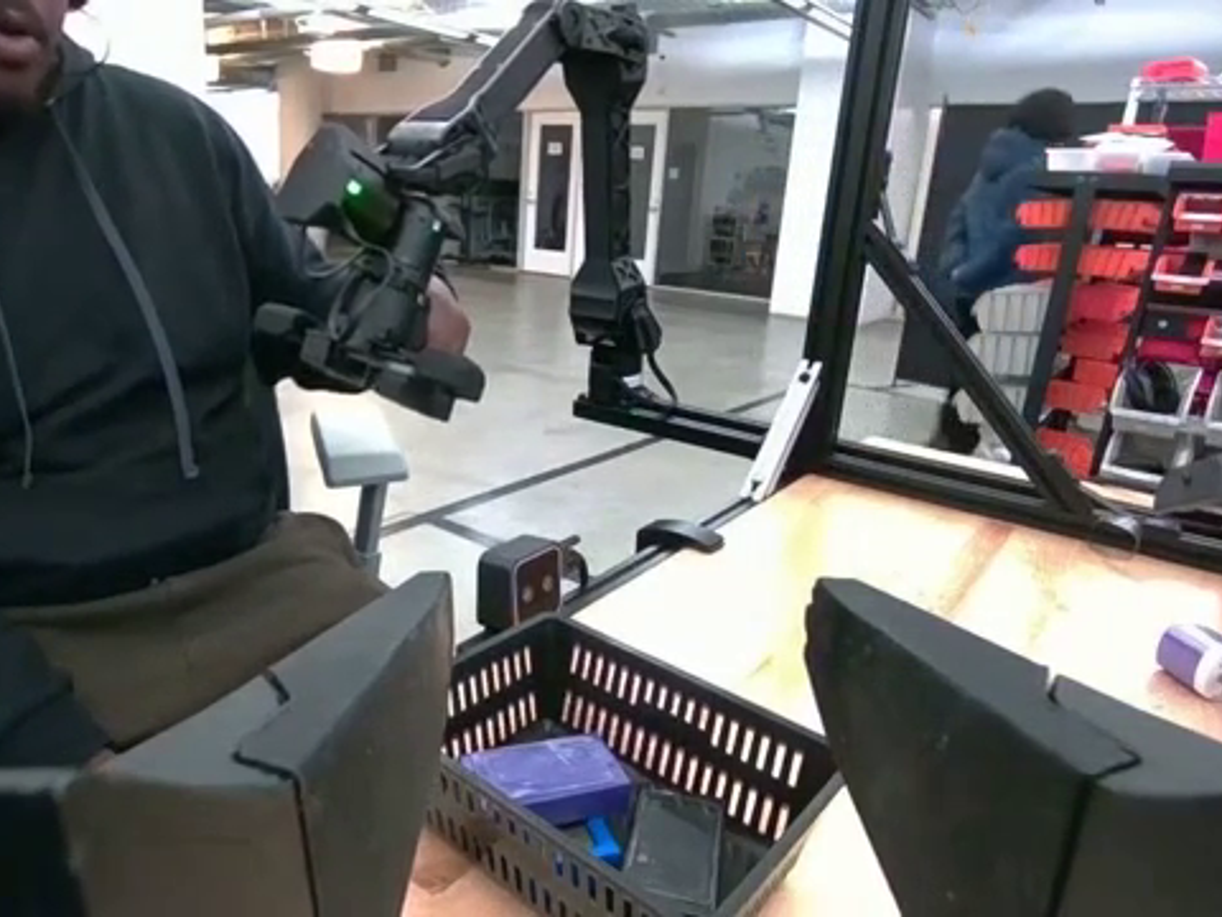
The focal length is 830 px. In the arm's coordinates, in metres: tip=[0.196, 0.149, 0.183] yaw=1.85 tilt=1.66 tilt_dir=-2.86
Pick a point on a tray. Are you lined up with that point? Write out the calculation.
Tray: pixel (551, 683)
Spot straight below the gripper: below the image
Gap right in the image ≈ 0.000 m
Gap up in the image ≈ 0.246 m
Image right, in the arm's axes = (cos(yaw), sin(yaw)) = (cos(1.85), sin(1.85)) = (-0.276, 0.961)
Image up, in the arm's axes = (-sin(yaw), cos(yaw)) = (-0.961, -0.276)
Move = gap right · image right + gap up · image up = 0.000 · (-0.276, 0.961) + 0.246 · (-0.961, -0.276) = (-0.236, -0.068) m
Goal = tip + move = (0.196, 0.149) + (-0.236, -0.068) = (-0.040, 0.081) m
Distance to move = √((-0.236)² + (-0.068)²) = 0.246 m
Lined up (within 0.02 m)? 0.246 ≥ 0.02, so no
